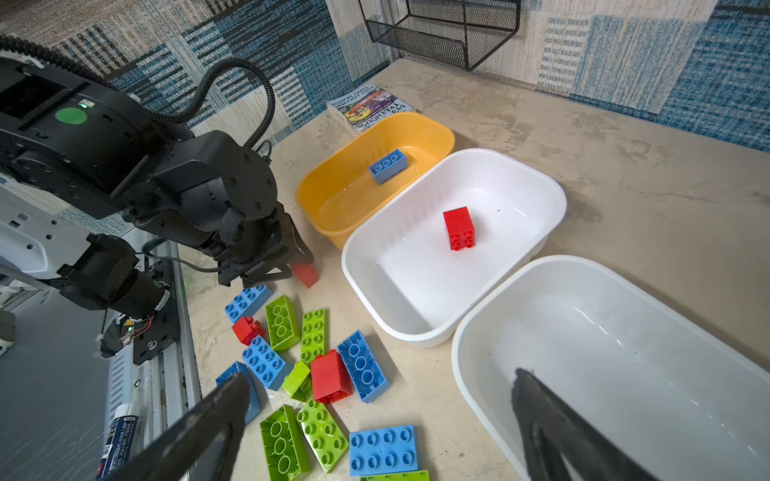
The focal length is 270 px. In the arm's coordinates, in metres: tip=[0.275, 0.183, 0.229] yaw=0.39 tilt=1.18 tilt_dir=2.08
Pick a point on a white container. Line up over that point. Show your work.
White container: pixel (418, 283)
Going straight down, the gripper lands at: (439, 445)
Error right in the picture ≈ -0.003 m
Error up in the picture ≈ 0.160 m
Picture right, in the arm's axes = (cos(yaw), sin(yaw)) = (cos(0.39), sin(0.39)) = (0.925, 0.380)
Picture up, in the arm's axes = (-sin(yaw), cos(yaw)) = (-0.380, 0.925)
Move = error right * picture right + error up * picture up = -0.003 * (0.925, 0.380) + 0.160 * (-0.380, 0.925) = (-0.064, 0.147) m
Target = tip + move = (0.275, 0.183) + (-0.064, 0.147) = (0.211, 0.330) m
Length of the move = sqrt((-0.064)^2 + 0.147^2) = 0.160 m
Lined up already (within 0.02 m)? 0.160 >= 0.02, so no
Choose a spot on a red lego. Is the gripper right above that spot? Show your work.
Red lego: pixel (333, 386)
Going straight down, the gripper lands at: (439, 445)
Error right in the picture ≈ -0.099 m
Error up in the picture ≈ 0.047 m
Picture right, in the arm's axes = (cos(yaw), sin(yaw)) = (cos(0.39), sin(0.39)) = (0.925, 0.380)
Picture up, in the arm's axes = (-sin(yaw), cos(yaw)) = (-0.380, 0.925)
Move = error right * picture right + error up * picture up = -0.099 * (0.925, 0.380) + 0.047 * (-0.380, 0.925) = (-0.109, 0.006) m
Target = tip + move = (0.275, 0.183) + (-0.109, 0.006) = (0.166, 0.189) m
Length of the move = sqrt((-0.109)^2 + 0.006^2) = 0.109 m
Lined up (within 0.02 m)? 0.109 >= 0.02, so no
